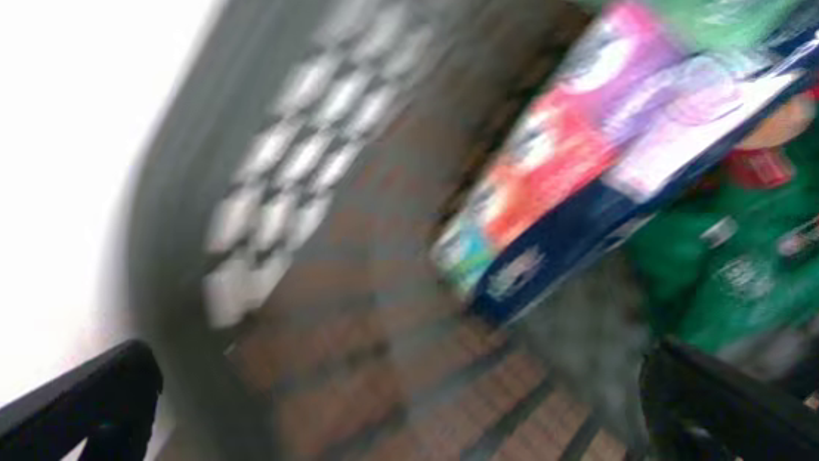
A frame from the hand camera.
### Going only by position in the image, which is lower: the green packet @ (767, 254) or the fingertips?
The fingertips

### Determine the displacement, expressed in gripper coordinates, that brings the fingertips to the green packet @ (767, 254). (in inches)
6.9 inches to the right, 2.3 inches down and 5.1 inches forward

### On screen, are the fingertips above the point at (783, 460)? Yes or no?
Yes

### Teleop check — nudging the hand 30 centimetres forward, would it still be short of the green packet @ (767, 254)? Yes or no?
No

